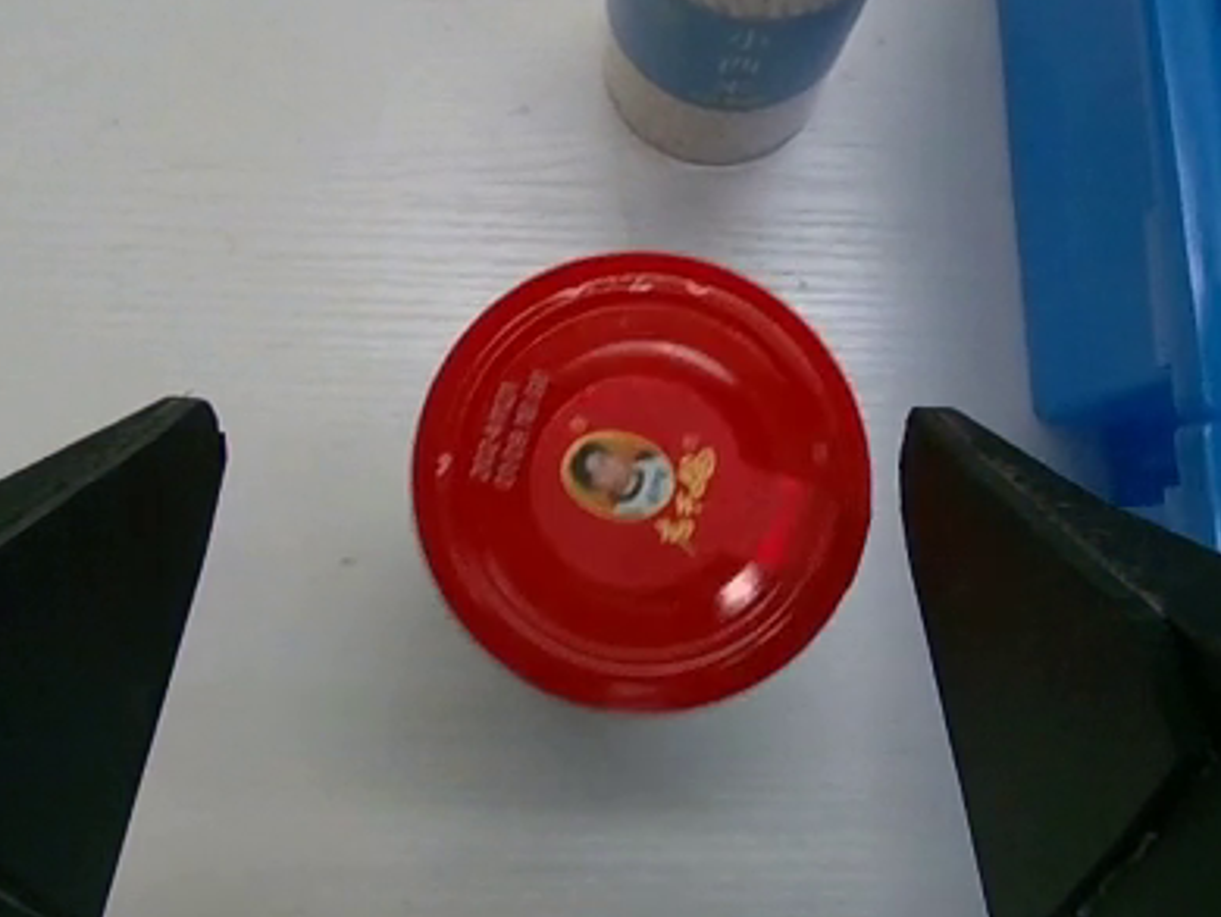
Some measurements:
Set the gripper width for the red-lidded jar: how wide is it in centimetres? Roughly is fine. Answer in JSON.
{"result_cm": 6}

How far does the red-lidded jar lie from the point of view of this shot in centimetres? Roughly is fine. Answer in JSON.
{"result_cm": 18}

